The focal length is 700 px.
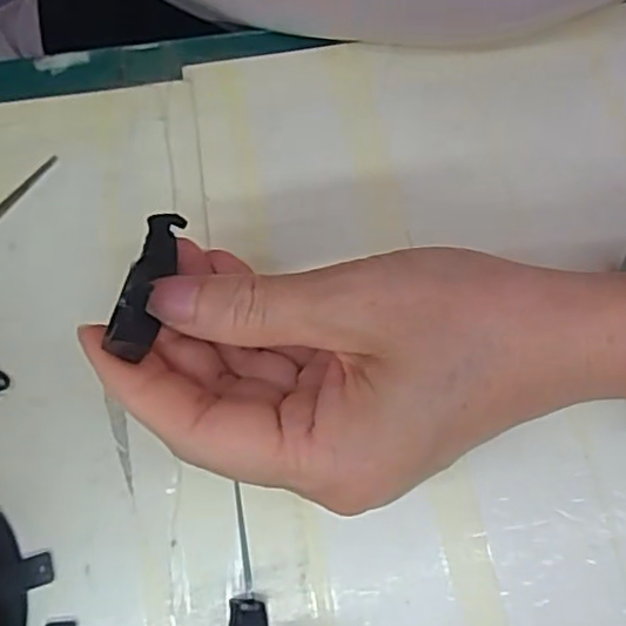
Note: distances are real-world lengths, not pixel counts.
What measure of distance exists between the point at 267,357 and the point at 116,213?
8.4 centimetres

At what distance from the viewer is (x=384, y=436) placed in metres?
0.163

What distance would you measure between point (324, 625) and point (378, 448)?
7.8 centimetres

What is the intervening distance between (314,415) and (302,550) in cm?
6.4

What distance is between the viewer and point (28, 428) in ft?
0.772

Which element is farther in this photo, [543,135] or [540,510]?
[543,135]

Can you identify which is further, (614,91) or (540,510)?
(614,91)

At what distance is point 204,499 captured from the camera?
0.735ft

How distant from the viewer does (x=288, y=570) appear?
21.6 centimetres

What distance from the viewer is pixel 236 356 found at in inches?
8.24

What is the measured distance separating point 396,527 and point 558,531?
0.050 m

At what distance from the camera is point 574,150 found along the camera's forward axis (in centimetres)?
24.9

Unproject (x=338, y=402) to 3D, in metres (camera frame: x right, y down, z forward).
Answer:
(0.007, 0.022, 0.171)

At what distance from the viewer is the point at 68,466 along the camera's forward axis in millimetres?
231

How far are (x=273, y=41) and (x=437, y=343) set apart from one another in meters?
0.158

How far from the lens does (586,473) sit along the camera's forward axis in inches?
8.45

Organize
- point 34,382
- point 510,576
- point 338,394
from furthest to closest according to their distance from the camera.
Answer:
point 34,382, point 510,576, point 338,394

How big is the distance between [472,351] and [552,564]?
0.287ft

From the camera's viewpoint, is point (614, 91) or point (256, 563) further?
point (614, 91)

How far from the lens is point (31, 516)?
22.7cm

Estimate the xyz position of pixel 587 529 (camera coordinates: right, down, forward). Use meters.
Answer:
(0.085, 0.067, 0.210)

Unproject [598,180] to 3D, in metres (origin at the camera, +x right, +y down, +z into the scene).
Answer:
(0.105, -0.049, 0.245)

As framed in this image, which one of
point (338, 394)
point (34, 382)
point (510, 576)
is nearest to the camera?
point (338, 394)
